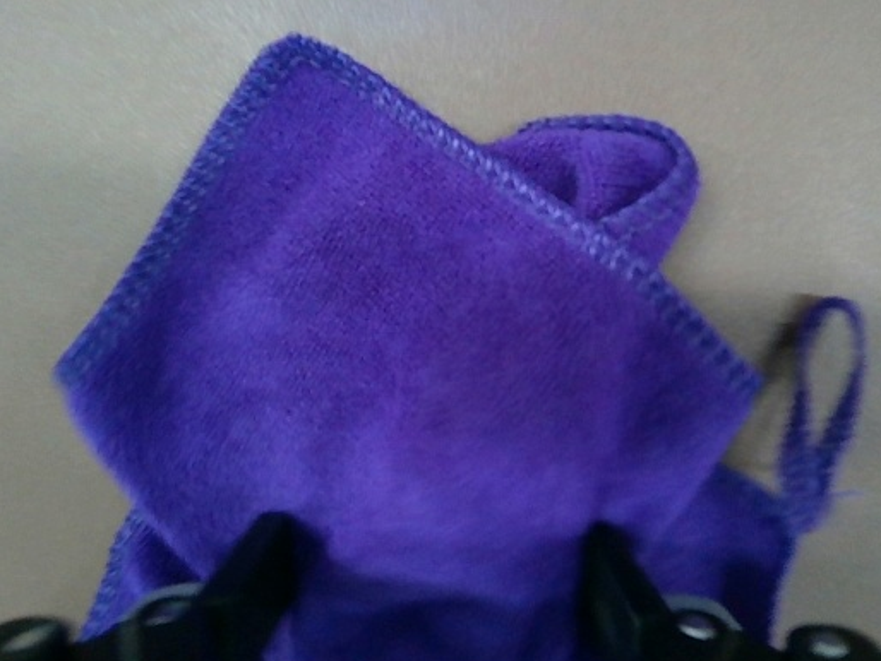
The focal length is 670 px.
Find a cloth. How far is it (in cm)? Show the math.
Location: (429, 351)
Edge pixels: (85, 327), (825, 506)
Size in pixels = √((825 - 85)² + (506 - 327)²) = 761 px
Real size ≈ 15.9 cm
Depth = focal length · real size / size in pixels = 670 · 15.9 / 761 = 14.0 cm
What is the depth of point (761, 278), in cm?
14.0
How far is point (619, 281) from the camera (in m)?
0.12
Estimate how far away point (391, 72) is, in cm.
13.9
